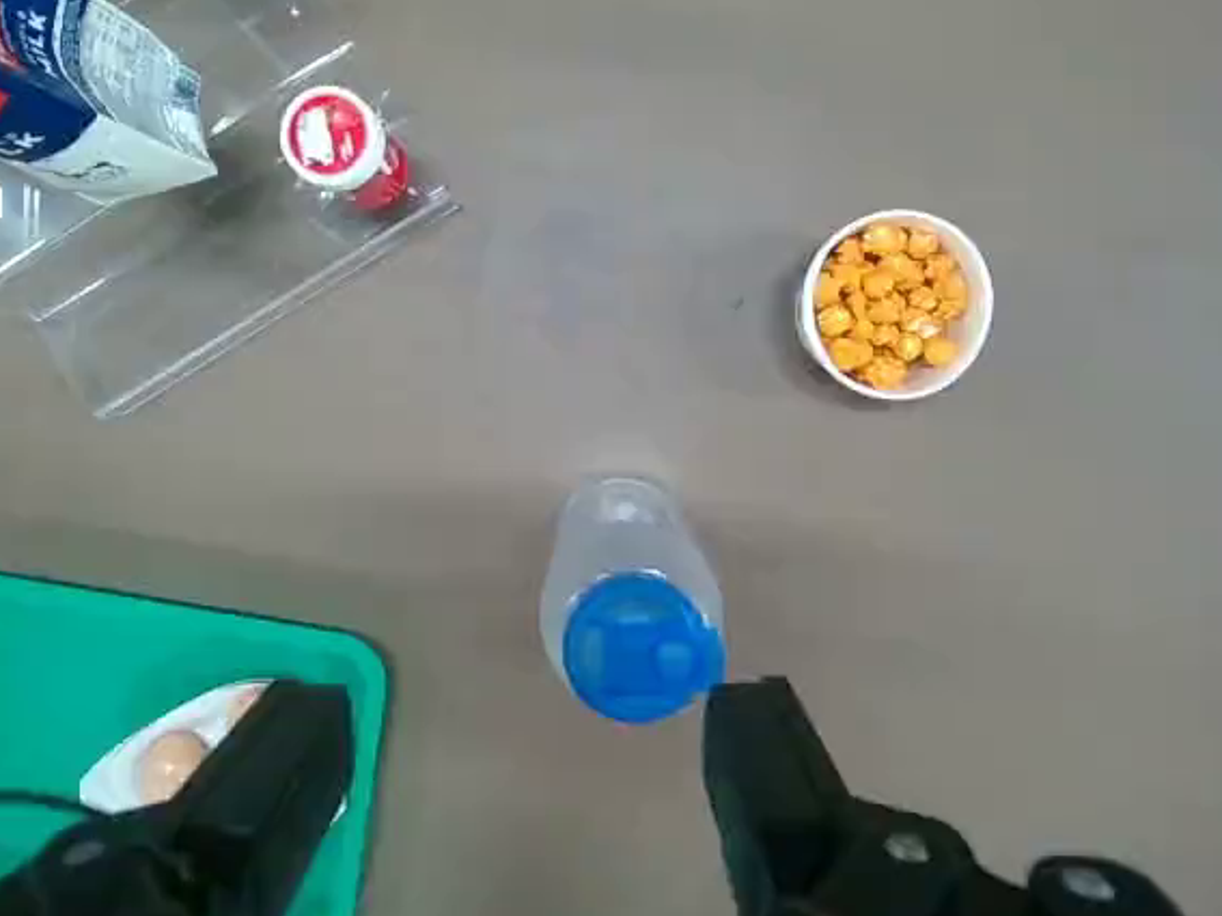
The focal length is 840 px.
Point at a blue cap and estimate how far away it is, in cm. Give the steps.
Location: (639, 649)
Endpoints: (590, 587), (681, 707)
Size in the image = √((681 − 590)² + (707 − 587)²) = 151 px
Physical size ≈ 6.3 cm
Distance = focal length × physical size ÷ size in the image = 840 × 6.3 ÷ 151 = 35.0 cm
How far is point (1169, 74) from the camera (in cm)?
55.9
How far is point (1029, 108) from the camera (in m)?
0.56
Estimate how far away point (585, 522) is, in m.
0.47
